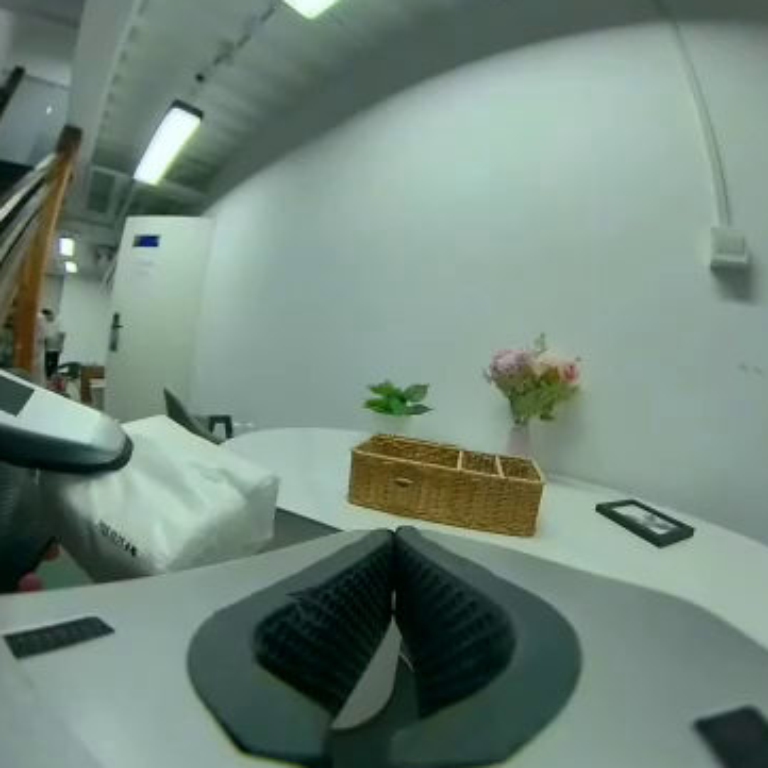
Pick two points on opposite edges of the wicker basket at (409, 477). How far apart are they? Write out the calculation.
Physical size ≈ 32.1 cm
Edge pixels: (351, 467), (540, 500)
Size in pixels = √((540 − 351)² + (500 − 467)²) = 192 px
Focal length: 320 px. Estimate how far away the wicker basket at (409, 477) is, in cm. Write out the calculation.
Depth = focal length × physical size / size in pixels = 320 × 32.1 / 192 = 53.5 cm
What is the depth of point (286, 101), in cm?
193.1
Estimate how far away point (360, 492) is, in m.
0.538
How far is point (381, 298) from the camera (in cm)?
125.0
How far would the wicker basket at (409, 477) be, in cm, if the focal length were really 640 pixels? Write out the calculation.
Depth = focal length × physical size / size in pixels = 640 × 32.1 / 192 = 107.0 cm
